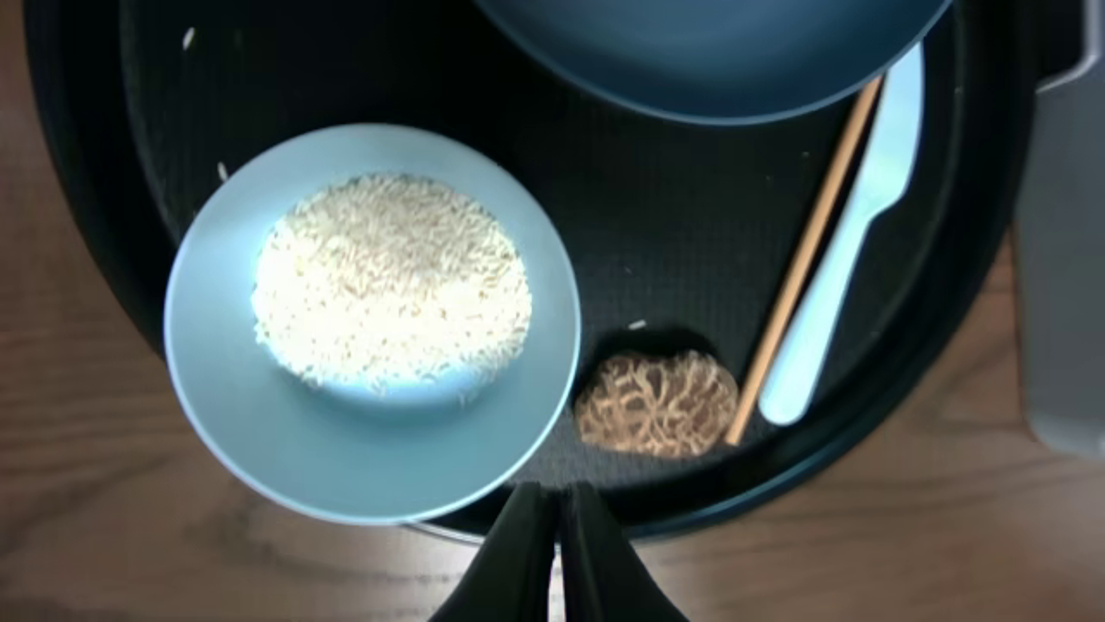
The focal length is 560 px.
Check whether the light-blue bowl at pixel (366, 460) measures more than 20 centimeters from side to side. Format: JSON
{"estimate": false}
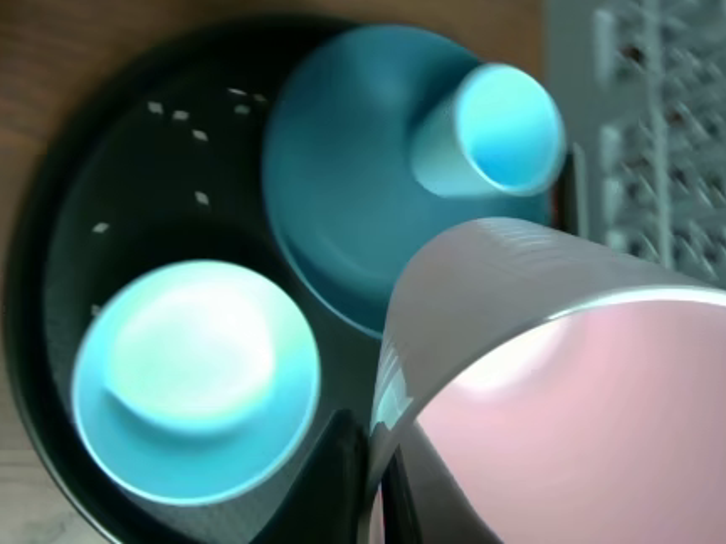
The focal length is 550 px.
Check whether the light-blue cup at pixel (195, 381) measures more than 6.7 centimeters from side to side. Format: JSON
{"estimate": true}
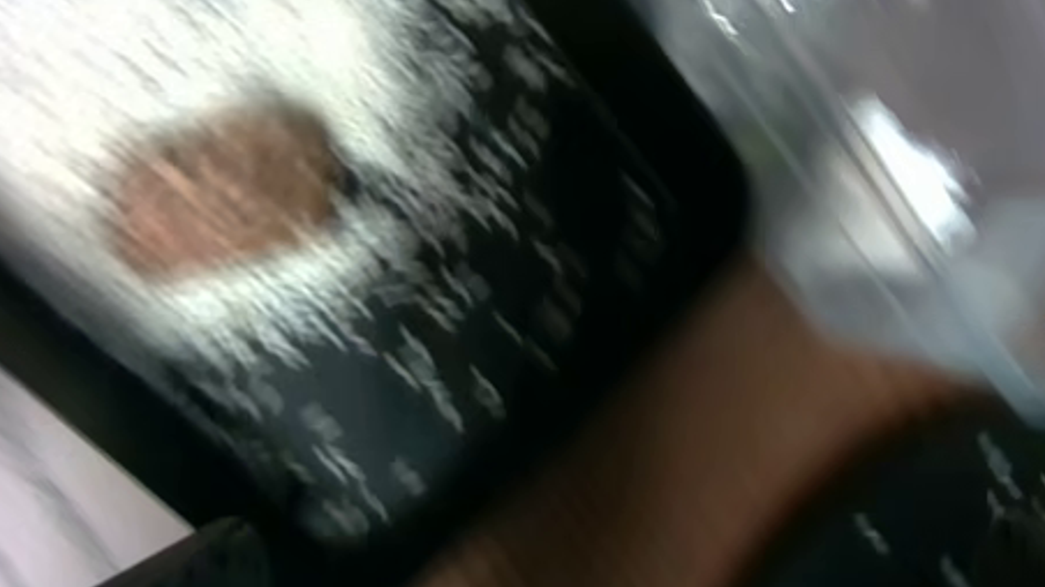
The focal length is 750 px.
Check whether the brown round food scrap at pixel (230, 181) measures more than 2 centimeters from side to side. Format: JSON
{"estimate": true}
